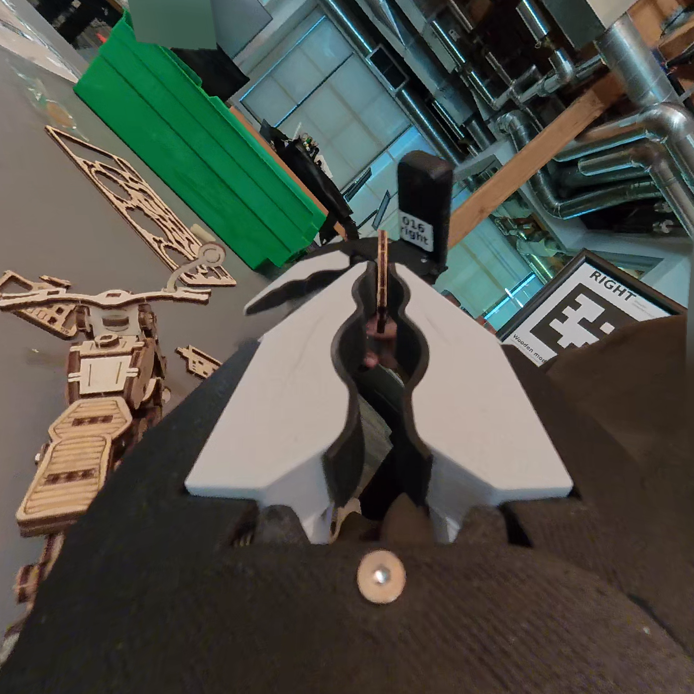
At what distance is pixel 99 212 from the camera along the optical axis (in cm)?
29.7

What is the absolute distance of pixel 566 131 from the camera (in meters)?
2.528

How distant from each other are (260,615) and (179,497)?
0.025 meters

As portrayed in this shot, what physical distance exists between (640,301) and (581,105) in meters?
2.623

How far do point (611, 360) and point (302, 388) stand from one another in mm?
318

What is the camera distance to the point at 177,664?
0.162 ft

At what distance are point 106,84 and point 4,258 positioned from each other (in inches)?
13.48

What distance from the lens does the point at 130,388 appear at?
0.450 ft

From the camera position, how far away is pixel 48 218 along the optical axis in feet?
0.802

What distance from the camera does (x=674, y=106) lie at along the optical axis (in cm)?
185.7

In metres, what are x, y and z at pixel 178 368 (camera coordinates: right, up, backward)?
(-0.094, -0.009, -0.244)

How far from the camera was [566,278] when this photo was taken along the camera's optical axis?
2.647ft

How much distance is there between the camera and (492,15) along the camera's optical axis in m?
3.420

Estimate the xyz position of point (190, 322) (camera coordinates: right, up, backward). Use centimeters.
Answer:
(-10.5, 2.1, -28.8)

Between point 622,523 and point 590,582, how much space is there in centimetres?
1.4

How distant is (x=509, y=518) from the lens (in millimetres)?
62

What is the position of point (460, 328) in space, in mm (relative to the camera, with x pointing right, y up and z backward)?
(29, 6, -97)
